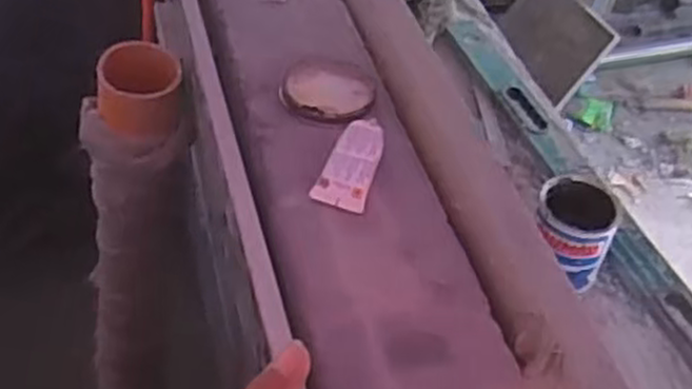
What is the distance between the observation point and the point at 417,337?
61.4cm

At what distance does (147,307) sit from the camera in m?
1.245

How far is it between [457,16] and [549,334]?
1020mm

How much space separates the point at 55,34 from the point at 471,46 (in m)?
0.773

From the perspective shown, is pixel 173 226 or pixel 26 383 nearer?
pixel 173 226

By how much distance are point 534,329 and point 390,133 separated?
232 millimetres

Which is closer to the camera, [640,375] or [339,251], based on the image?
[339,251]

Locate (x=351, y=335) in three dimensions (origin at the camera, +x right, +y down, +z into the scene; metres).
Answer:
(0.004, 0.098, 0.589)

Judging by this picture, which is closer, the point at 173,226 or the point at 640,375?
the point at 640,375

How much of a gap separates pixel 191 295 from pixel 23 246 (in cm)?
75.2

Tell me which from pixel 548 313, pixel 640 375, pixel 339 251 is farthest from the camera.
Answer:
pixel 640 375

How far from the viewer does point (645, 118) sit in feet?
8.356

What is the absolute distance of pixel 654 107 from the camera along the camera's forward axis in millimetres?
2572

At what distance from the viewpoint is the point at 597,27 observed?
1987 mm

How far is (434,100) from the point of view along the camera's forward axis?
2.403 ft

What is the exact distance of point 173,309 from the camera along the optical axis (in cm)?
124.5

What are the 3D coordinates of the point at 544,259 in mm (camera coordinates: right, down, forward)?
(138, 46, 594)

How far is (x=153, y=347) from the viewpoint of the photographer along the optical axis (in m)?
1.252

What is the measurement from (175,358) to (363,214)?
2.242 ft

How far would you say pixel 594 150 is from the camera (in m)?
2.449

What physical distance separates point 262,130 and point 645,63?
2.330 m

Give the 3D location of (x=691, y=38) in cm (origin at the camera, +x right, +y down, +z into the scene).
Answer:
(111.0, -50.2, 273.7)

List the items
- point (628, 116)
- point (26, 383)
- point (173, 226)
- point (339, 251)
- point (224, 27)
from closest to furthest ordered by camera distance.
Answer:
1. point (339, 251)
2. point (224, 27)
3. point (173, 226)
4. point (26, 383)
5. point (628, 116)
